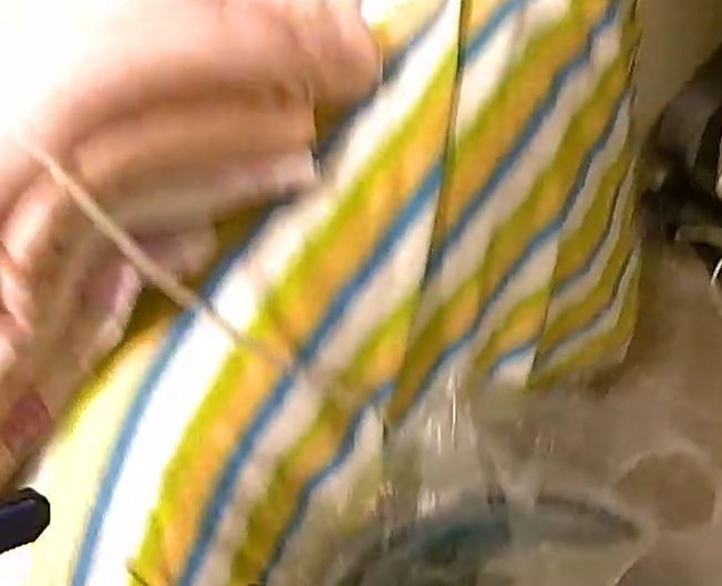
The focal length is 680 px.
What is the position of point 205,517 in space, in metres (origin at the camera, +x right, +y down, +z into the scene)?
(-0.078, 0.102, 0.307)

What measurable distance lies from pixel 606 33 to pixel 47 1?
313mm

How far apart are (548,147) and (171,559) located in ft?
0.94

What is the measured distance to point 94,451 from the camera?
0.951 ft

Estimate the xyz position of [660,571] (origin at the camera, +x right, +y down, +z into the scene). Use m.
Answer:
(0.133, 0.126, 0.267)

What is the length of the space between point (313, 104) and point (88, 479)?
7.73 inches

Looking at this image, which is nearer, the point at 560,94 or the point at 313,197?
the point at 313,197

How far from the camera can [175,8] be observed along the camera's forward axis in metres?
0.25

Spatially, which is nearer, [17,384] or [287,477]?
[17,384]

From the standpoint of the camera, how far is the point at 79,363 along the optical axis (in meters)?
0.28

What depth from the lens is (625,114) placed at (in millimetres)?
419

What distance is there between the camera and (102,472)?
0.949ft

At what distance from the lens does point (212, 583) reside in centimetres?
31.8

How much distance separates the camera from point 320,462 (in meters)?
0.34

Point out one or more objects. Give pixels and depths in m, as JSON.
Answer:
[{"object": "striped bedding", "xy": [347, 359], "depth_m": 0.327}]

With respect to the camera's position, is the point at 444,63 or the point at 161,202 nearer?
the point at 161,202

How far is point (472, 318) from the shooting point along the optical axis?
14.61 inches

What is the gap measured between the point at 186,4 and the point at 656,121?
1.631 feet
